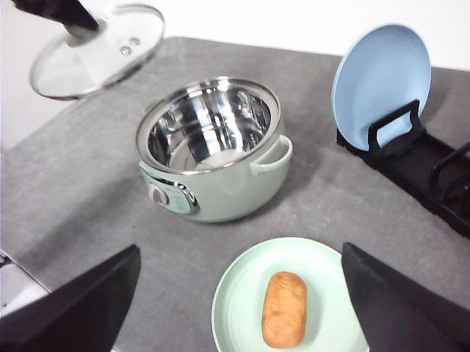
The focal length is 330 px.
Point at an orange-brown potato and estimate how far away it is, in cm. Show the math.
Location: (283, 309)
Edge pixels: (263, 309), (305, 309)
Span in the image = 305 − 263 = 42 px
Real span ≈ 5.0 cm
Distance = focal length × real span / span in the image = 330 × 5.0 / 42 = 39.3 cm
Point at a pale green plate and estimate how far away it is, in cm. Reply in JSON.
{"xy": [239, 304], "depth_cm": 44.7}
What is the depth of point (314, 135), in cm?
65.8
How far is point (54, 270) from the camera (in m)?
0.556
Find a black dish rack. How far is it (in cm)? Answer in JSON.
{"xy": [433, 171], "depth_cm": 46.5}
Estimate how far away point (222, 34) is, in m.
1.010
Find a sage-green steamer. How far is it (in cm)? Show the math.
Location: (220, 180)
Edge pixels: (143, 172), (279, 131)
Span in the image = √((279 − 143)² + (172 − 131)²) = 142 px
Real span ≈ 21.6 cm
Distance = focal length × real span / span in the image = 330 × 21.6 / 142 = 50.2 cm
